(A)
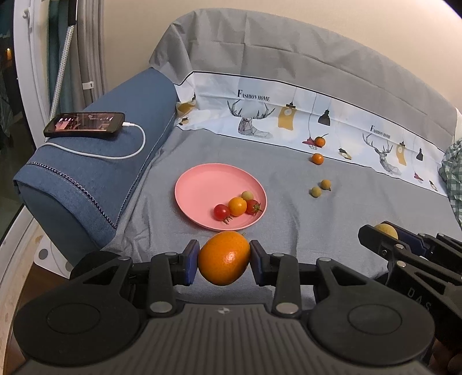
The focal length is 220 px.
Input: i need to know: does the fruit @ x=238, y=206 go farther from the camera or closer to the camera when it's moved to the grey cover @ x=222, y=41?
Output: farther
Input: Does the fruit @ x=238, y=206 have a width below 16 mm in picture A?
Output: No.
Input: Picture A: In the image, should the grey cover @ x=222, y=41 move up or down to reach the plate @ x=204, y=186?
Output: down
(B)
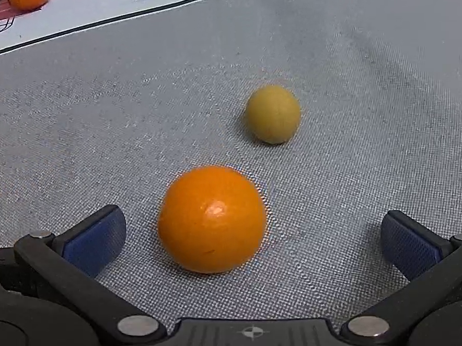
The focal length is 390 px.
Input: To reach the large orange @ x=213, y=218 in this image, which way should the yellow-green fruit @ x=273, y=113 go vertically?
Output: down
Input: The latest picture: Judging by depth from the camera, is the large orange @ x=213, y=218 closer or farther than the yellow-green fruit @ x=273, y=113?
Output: closer
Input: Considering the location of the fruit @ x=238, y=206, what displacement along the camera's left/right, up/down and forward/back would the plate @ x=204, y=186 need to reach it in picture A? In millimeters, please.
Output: right: 73, down: 41 and back: 58
